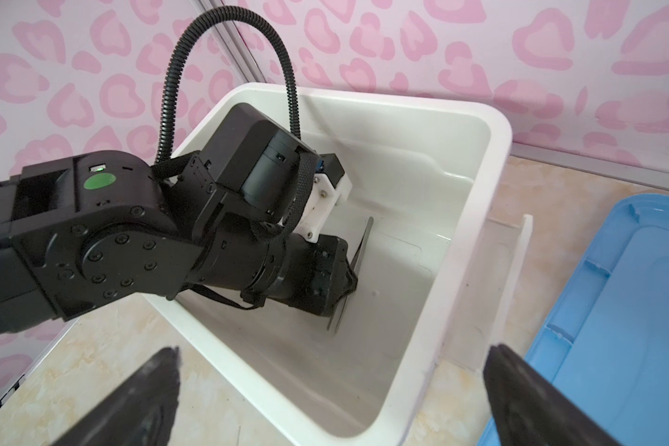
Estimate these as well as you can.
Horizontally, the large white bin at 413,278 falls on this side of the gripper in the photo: right
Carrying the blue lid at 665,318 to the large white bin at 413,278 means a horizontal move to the left in the frame.
